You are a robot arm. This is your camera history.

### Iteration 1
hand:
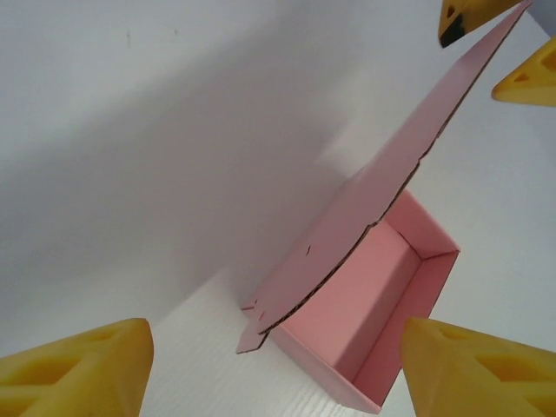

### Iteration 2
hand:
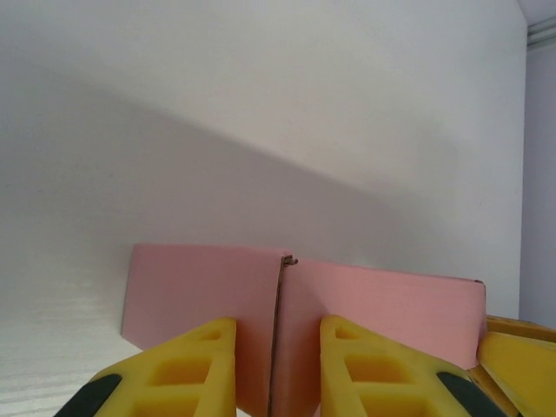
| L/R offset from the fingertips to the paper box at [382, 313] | 3.1 cm right |
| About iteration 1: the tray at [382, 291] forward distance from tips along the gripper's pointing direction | 15.6 cm |
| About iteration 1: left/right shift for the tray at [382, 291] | 8.5 cm right |
